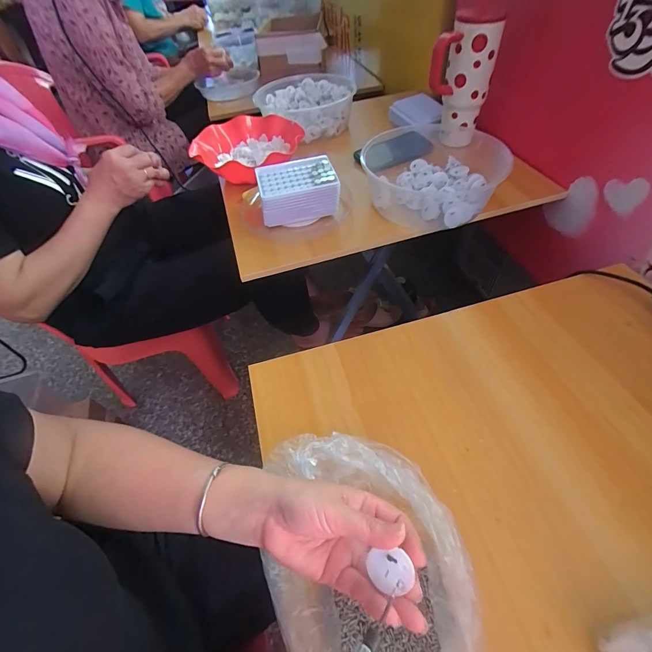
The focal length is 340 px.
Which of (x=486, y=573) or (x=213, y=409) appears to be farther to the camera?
(x=213, y=409)

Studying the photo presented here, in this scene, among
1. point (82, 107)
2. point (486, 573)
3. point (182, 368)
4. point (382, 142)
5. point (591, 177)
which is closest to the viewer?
point (486, 573)

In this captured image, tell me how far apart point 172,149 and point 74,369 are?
91.7cm

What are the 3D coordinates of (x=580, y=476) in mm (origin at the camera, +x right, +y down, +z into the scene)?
(264, 156, 350)

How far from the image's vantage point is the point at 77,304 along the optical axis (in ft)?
2.16

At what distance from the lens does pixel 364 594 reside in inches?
9.38

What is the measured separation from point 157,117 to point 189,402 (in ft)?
3.69

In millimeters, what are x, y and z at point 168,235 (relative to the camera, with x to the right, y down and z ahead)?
(-353, -204, 757)

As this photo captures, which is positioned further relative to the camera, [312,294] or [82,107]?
[82,107]

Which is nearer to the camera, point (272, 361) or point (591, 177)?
point (272, 361)

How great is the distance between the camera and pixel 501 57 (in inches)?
28.52

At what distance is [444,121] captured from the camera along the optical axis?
0.79m

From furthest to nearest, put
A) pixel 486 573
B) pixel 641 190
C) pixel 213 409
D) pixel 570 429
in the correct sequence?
pixel 213 409, pixel 641 190, pixel 570 429, pixel 486 573

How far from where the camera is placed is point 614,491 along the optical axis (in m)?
0.34

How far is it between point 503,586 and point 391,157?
806 millimetres

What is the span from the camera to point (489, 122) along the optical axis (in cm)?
77.0

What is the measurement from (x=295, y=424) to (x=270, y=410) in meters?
0.04

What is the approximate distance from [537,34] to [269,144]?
593 mm

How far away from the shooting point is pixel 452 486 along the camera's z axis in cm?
35.9

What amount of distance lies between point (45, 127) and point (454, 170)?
904 millimetres

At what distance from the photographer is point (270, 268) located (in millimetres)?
540

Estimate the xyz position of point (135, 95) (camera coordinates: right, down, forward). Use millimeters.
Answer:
(-740, -896, 1310)

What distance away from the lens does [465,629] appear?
245 mm
